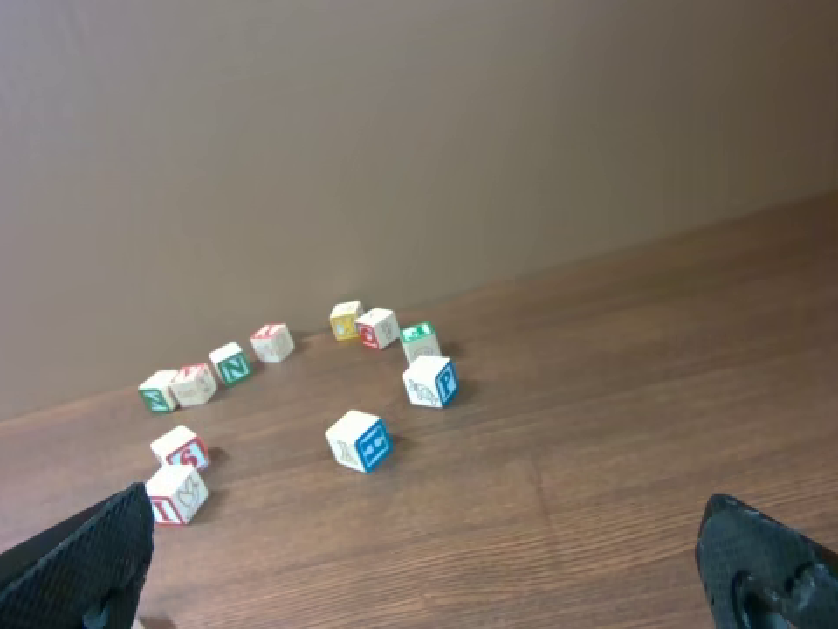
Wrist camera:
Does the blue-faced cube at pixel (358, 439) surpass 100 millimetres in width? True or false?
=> False
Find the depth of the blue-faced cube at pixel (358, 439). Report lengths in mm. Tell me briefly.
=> Around 391 millimetres.
